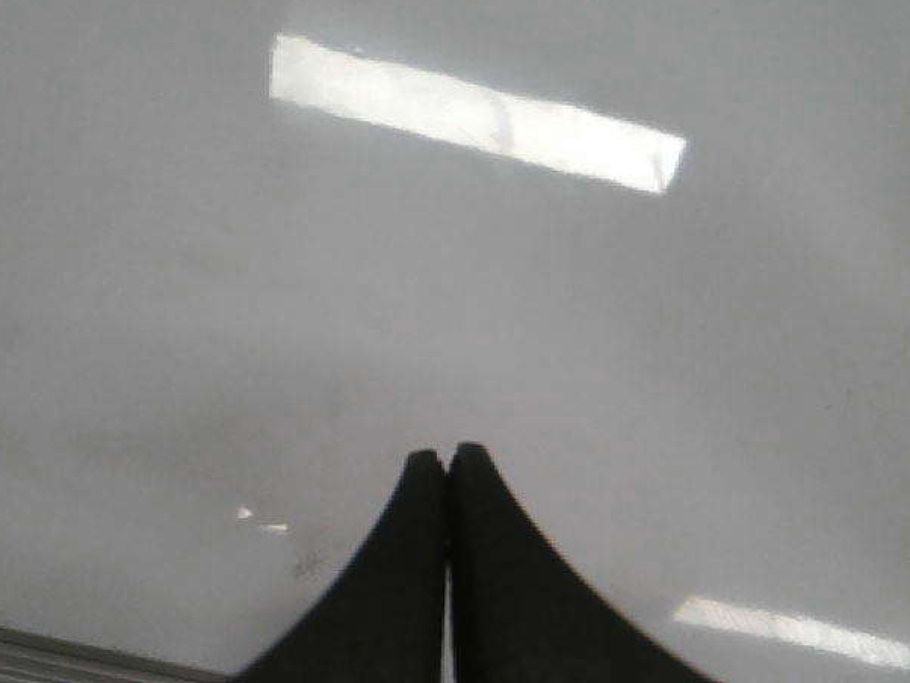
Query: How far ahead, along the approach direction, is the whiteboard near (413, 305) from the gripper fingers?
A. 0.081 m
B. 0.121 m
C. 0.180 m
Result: A.
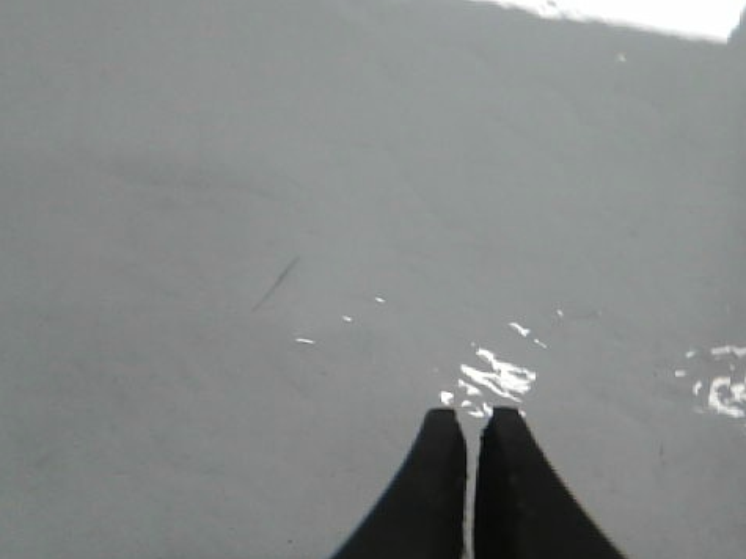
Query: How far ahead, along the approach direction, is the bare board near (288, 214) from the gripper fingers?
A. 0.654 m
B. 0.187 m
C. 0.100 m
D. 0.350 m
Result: C.
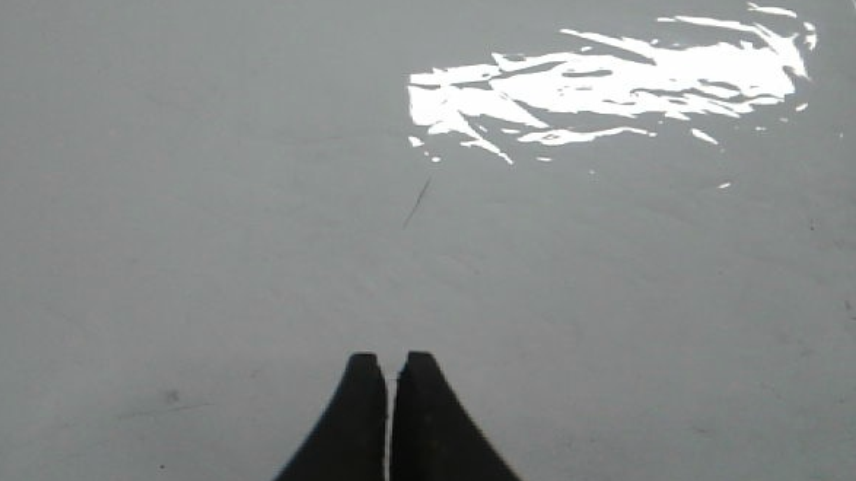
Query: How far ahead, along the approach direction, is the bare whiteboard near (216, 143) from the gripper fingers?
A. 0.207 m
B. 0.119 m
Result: B.
